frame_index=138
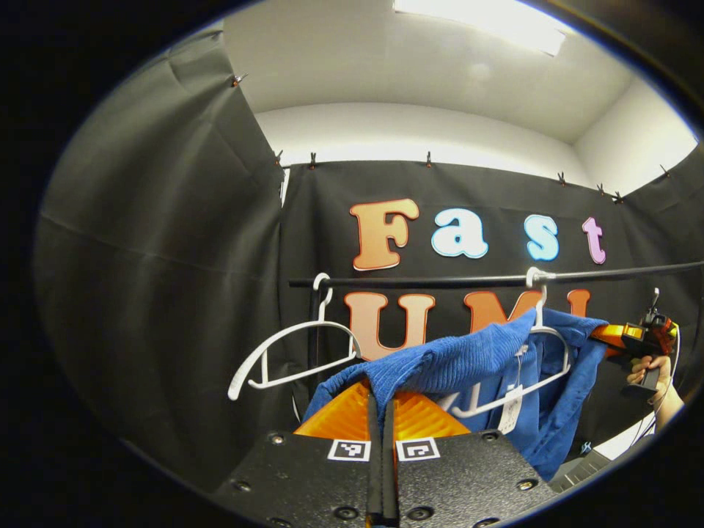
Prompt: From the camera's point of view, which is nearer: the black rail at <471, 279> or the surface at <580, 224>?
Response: the black rail at <471, 279>

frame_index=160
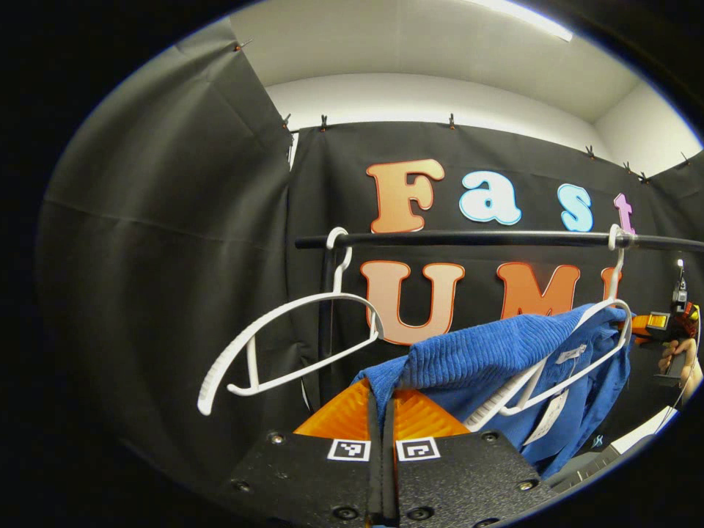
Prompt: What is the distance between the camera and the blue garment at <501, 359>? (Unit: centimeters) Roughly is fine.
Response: 10 cm

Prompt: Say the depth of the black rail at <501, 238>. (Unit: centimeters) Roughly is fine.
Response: 23 cm

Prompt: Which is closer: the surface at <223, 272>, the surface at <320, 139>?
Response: the surface at <223, 272>

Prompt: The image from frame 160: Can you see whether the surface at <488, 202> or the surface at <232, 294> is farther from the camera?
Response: the surface at <488, 202>

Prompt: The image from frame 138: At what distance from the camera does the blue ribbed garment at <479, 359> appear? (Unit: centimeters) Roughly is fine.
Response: 13 cm

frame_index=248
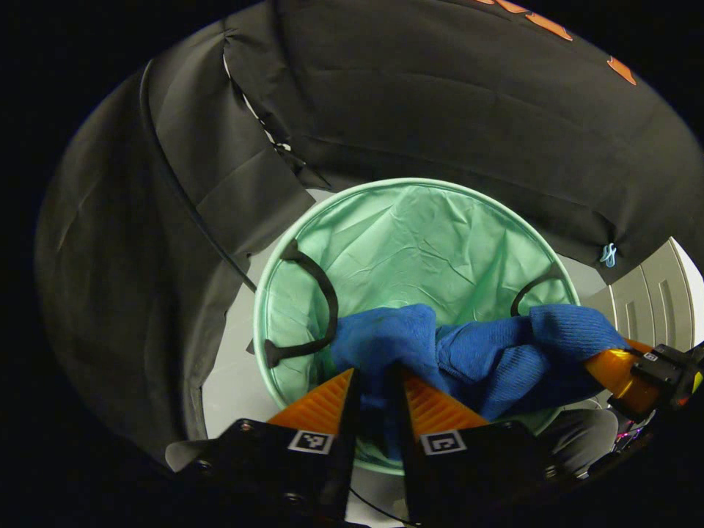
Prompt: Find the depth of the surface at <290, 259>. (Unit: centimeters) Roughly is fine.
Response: 24 cm

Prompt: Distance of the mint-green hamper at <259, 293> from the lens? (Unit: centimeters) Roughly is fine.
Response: 20 cm

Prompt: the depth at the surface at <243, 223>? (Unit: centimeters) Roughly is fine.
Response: 82 cm

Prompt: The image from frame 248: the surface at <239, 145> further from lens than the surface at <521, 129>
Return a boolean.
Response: true

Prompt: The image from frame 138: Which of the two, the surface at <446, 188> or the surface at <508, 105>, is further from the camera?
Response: the surface at <508, 105>

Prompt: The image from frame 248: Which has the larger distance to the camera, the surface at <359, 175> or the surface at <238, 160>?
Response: the surface at <359, 175>

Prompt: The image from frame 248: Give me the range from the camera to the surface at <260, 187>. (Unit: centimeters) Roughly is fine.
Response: 83 cm

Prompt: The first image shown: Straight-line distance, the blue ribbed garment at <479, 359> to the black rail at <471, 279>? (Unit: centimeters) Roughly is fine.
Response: 18 cm

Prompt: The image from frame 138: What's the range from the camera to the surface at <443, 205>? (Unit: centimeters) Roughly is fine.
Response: 87 cm

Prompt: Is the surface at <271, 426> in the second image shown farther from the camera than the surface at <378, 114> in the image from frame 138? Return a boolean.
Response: false

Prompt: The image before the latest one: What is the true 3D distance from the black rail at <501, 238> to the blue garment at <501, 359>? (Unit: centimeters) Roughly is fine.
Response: 18 cm

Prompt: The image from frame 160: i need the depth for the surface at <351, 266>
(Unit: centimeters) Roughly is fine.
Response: 81 cm

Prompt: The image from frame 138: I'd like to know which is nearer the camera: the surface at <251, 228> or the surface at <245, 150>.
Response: the surface at <245, 150>

